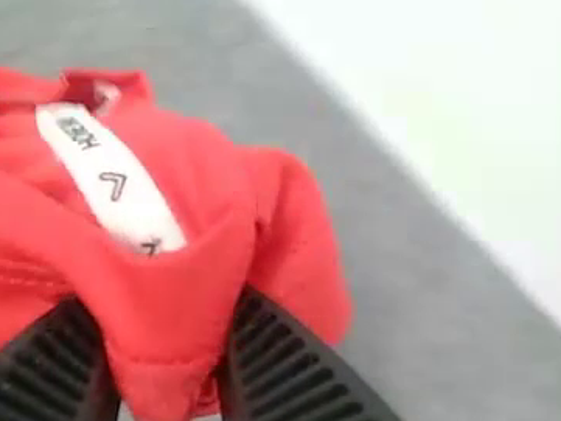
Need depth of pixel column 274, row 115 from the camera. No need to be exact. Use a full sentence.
The distance between the lens and pixel column 274, row 115 is 38 centimetres.
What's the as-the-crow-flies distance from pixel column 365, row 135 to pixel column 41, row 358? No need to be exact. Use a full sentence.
The direct distance between pixel column 365, row 135 and pixel column 41, row 358 works out to 32 centimetres.
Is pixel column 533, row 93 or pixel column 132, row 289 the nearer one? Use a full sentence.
Between pixel column 533, row 93 and pixel column 132, row 289, the one more in the foreground is pixel column 132, row 289.
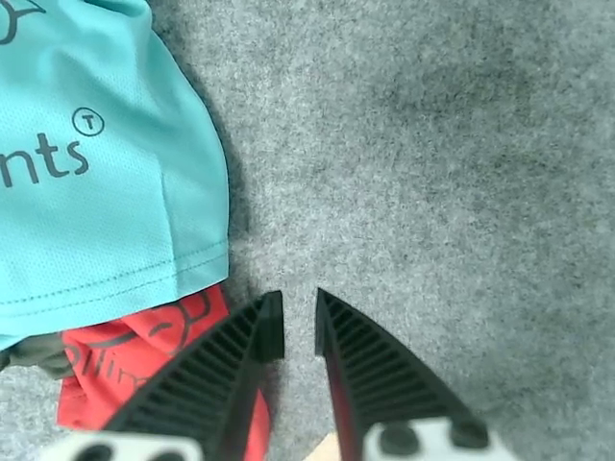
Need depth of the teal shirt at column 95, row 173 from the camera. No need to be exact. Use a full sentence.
The distance between the lens and the teal shirt at column 95, row 173 is 18 centimetres.
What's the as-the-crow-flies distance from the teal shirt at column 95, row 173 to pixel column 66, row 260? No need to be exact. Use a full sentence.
The direct distance between the teal shirt at column 95, row 173 and pixel column 66, row 260 works out to 4 centimetres.
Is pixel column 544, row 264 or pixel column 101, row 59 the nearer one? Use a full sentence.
Between pixel column 544, row 264 and pixel column 101, row 59, the one more in the foreground is pixel column 101, row 59.
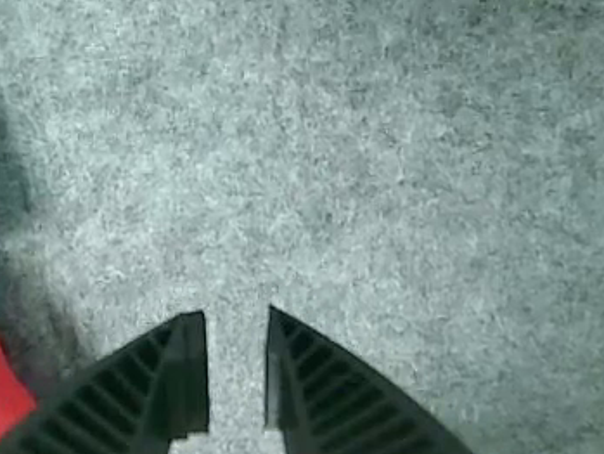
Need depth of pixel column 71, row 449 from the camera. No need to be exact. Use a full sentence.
The distance between the lens and pixel column 71, row 449 is 10 centimetres.
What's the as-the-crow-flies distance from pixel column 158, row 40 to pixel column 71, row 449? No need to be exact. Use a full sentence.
The direct distance between pixel column 158, row 40 and pixel column 71, row 449 works out to 14 centimetres.
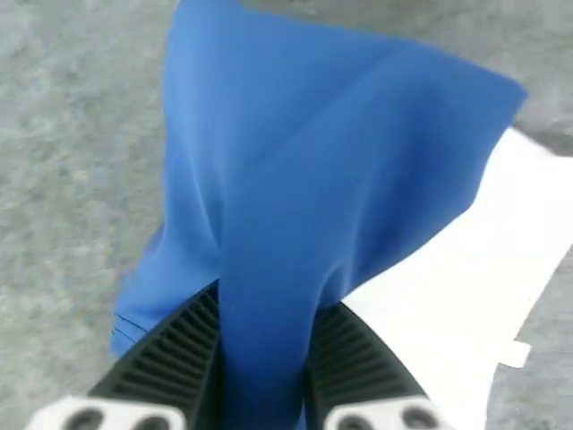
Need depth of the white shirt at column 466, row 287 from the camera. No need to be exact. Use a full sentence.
The distance between the lens and the white shirt at column 466, row 287 is 23 centimetres.
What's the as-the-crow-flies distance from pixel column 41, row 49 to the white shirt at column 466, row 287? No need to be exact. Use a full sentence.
The direct distance between pixel column 41, row 49 and the white shirt at column 466, row 287 works out to 26 centimetres.
